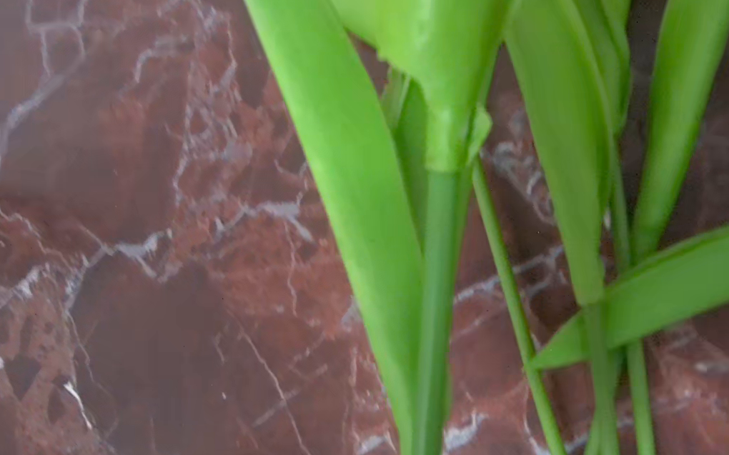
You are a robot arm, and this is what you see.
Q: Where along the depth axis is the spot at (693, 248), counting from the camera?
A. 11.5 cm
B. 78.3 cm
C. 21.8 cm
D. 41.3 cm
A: A
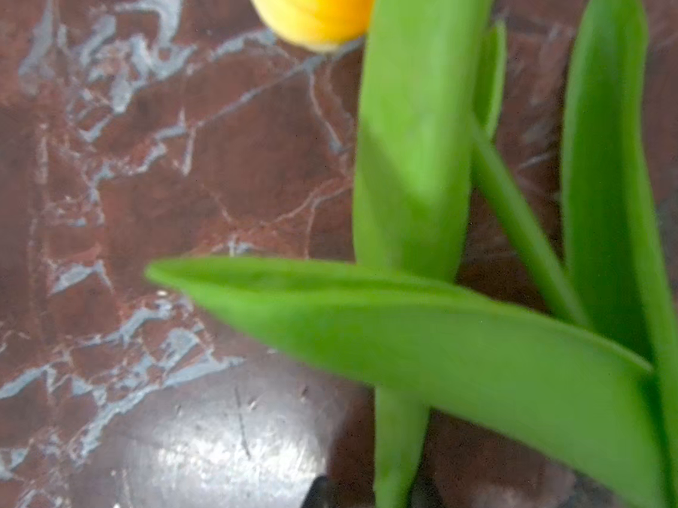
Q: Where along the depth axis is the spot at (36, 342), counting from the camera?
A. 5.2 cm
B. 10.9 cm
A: B
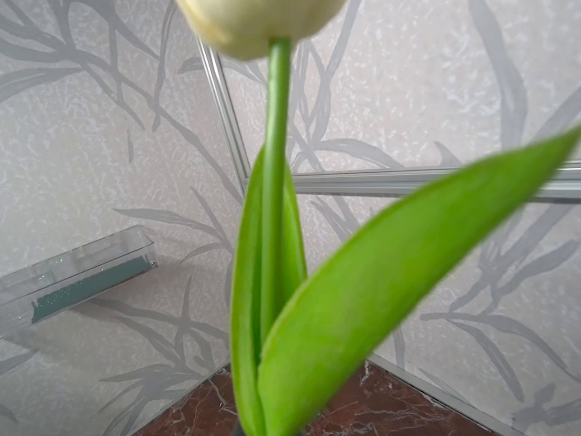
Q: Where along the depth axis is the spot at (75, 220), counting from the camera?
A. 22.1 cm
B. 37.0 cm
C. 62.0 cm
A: C
